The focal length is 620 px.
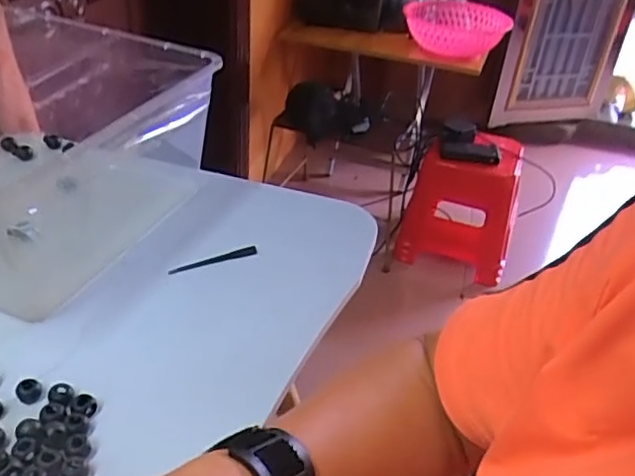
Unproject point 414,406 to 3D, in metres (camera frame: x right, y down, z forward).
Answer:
(0.055, 0.096, 0.350)

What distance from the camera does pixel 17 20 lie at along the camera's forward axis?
2.435ft

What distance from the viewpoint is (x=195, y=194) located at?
677 mm

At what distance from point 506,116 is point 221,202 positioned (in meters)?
1.71

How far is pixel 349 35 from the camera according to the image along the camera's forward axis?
5.704ft

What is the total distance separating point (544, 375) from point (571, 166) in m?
2.24

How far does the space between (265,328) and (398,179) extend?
1.38 meters

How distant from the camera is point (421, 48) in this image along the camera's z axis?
1.60 meters

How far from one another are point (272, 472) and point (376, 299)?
1361mm

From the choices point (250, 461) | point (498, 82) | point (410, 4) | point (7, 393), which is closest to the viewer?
point (250, 461)

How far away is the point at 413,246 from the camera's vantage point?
1.70 meters

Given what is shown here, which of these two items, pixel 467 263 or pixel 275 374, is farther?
pixel 467 263

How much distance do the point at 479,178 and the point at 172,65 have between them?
106.9cm

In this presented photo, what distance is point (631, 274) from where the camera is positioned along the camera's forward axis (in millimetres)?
243

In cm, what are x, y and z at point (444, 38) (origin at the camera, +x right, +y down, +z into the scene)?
(30.9, -48.6, 150.2)

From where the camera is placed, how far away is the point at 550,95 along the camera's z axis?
215.9cm

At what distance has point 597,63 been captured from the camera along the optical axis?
2135 mm

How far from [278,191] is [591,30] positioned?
1.72 m

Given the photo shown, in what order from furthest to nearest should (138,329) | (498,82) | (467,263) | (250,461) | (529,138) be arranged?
(529,138) → (498,82) → (467,263) → (138,329) → (250,461)

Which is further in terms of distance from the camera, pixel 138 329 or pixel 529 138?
pixel 529 138

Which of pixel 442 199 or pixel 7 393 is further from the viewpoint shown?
pixel 442 199

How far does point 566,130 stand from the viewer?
2.28 metres

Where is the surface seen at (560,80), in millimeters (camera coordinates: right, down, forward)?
(834, -541, 2119)
